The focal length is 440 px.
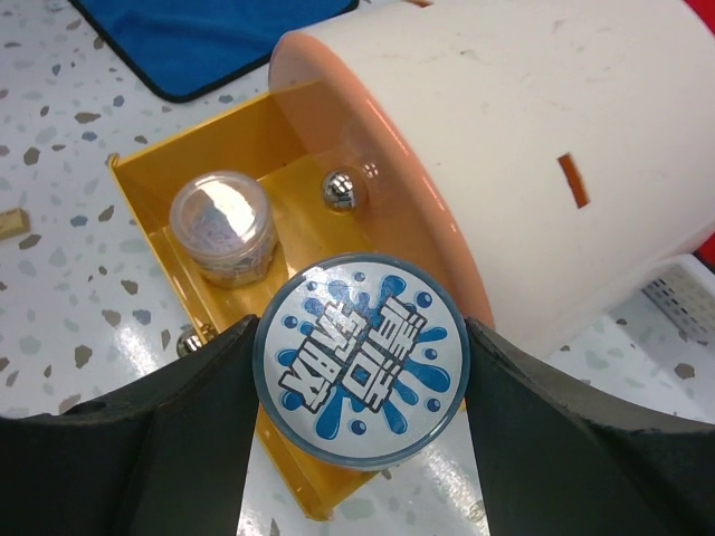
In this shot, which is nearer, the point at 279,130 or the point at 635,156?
the point at 635,156

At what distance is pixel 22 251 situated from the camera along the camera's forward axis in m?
0.40

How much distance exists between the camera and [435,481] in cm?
35.0

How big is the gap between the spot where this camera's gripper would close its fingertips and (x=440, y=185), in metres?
0.06

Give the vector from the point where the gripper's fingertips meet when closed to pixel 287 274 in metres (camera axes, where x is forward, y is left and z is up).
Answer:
(0.158, 0.054, 0.018)

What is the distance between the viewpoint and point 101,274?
39.9 centimetres

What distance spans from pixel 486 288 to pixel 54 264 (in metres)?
0.41

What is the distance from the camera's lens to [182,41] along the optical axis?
0.50 meters

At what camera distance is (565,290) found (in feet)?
0.60

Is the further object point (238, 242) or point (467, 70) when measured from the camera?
point (238, 242)

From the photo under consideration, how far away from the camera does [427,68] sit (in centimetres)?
17.5

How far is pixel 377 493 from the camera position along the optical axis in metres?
0.34

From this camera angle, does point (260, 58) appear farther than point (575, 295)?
Yes

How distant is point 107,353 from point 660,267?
409mm

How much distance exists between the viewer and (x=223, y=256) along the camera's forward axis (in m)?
0.25

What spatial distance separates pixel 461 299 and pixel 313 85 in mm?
118

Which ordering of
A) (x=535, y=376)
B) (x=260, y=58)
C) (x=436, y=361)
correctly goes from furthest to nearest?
(x=260, y=58), (x=436, y=361), (x=535, y=376)

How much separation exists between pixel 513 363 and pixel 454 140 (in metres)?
0.09

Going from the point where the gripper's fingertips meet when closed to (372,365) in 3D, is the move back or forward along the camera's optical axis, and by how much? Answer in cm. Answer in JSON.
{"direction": "back", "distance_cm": 2.9}

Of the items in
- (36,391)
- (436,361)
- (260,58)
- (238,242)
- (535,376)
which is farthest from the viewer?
(260,58)

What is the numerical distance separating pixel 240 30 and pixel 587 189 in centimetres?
47.9

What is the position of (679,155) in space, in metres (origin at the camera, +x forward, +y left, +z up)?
(0.192, -0.139, 0.053)

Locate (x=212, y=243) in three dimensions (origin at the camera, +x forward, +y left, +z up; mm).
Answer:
(253, 88, 18)

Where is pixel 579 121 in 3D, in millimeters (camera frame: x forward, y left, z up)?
(176, -86, 62)

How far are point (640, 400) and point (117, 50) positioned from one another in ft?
2.12

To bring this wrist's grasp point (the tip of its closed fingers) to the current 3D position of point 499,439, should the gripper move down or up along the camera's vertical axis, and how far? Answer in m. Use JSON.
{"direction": "down", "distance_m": 0.021}

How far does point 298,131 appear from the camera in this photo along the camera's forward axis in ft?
0.83
